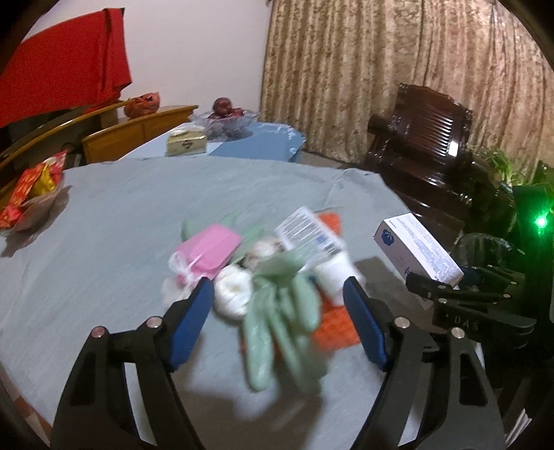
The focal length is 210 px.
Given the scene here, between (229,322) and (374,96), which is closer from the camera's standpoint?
(229,322)

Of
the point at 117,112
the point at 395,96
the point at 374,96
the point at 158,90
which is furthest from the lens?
the point at 374,96

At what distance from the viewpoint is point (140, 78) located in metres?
1.022

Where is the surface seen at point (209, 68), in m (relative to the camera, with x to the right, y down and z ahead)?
(-0.638, -1.471, 1.482)

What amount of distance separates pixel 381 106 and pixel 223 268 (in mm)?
2086

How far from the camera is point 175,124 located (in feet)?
3.801

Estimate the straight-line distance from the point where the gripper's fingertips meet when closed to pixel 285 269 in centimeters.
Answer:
2.8

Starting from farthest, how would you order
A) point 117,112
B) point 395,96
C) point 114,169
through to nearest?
point 395,96, point 117,112, point 114,169

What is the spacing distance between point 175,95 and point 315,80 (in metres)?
1.385

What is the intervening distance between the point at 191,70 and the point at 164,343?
2034 mm

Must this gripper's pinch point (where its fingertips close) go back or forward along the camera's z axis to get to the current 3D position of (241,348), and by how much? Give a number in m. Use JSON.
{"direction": "forward", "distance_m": 0.037}

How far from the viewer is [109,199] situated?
0.344 metres

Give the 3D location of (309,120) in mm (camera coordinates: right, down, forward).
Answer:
(332, -1151, 2084)

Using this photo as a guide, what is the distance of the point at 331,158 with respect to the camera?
2.160 meters

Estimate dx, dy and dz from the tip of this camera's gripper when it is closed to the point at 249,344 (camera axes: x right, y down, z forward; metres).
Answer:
(-0.022, 0.053, 0.013)

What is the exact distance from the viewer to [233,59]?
64.32 inches

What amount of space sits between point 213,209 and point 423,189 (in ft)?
3.992

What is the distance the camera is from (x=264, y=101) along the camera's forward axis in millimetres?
2247

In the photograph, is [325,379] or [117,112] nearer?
[325,379]

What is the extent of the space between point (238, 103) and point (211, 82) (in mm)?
461

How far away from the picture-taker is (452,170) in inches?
47.19

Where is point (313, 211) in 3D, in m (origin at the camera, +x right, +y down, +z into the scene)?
(0.057, -0.026, 0.347)

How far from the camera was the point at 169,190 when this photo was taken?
37.8 centimetres

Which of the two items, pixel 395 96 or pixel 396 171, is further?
pixel 395 96

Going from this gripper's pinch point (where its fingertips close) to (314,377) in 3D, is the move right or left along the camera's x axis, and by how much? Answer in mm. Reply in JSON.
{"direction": "right", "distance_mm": 24}

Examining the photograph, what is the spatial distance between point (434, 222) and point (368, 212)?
3.510 feet

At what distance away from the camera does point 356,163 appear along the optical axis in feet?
6.705
